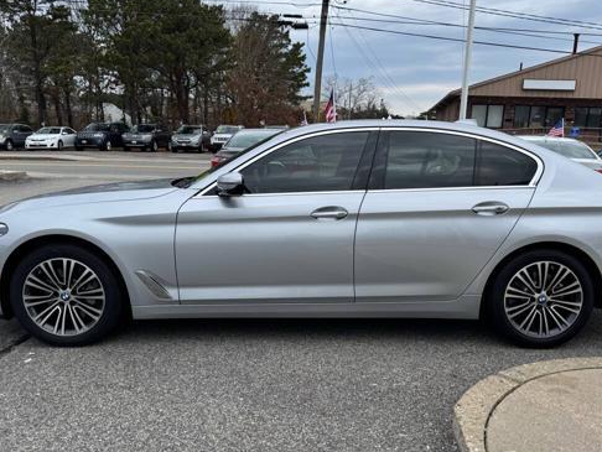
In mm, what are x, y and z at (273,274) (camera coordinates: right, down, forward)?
(-192, 336, 3984)

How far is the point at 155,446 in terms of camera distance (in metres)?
2.84

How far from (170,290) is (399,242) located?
64.1 inches

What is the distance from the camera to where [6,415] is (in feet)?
10.3

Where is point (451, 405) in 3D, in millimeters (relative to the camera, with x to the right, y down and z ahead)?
(867, 1034, 3248)

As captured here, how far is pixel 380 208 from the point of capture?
3934 millimetres

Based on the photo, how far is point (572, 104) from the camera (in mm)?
40935

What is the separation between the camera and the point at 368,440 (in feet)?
9.46

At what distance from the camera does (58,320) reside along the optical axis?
4.11 m

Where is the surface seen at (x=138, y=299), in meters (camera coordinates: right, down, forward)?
(-1.14, 0.51, 4.05)

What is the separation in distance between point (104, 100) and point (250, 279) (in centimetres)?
4841

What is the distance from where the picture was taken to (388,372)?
369 cm

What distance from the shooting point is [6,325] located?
4.62 m

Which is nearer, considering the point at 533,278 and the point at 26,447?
the point at 26,447

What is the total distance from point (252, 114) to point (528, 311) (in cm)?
4545

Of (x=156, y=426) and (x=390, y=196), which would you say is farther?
(x=390, y=196)

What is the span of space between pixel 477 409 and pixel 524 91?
137ft

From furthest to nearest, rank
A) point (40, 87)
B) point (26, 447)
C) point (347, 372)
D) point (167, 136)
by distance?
point (40, 87), point (167, 136), point (347, 372), point (26, 447)

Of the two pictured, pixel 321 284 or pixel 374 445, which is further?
pixel 321 284

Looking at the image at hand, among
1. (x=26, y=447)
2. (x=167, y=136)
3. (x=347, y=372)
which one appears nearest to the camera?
(x=26, y=447)

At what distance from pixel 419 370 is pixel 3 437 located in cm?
242

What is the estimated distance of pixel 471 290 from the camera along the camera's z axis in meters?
4.01

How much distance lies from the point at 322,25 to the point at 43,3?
82.6 feet
